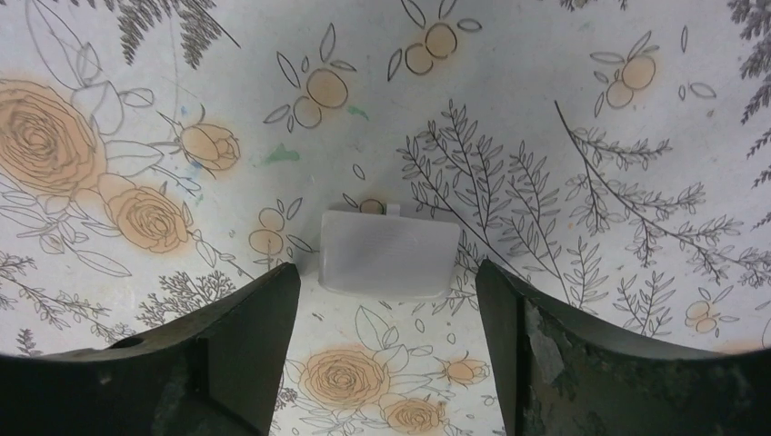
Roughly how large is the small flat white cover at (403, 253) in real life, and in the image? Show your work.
Actual span ≈ 5.0 cm
Edges: (320, 244), (455, 259)
Apparent span = √((455 - 320)² + (259 - 244)²) = 136 px
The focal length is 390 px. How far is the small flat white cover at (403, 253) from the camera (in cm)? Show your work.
Distance from the camera = focal length × actual span / apparent span = 390 × 5.0 / 136 = 14.3 cm
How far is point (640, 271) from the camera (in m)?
0.151
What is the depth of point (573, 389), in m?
0.071
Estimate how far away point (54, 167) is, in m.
0.133
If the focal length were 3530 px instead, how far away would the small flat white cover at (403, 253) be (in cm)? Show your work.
Distance from the camera = focal length × actual span / apparent span = 3530 × 5.0 / 136 = 129.8 cm
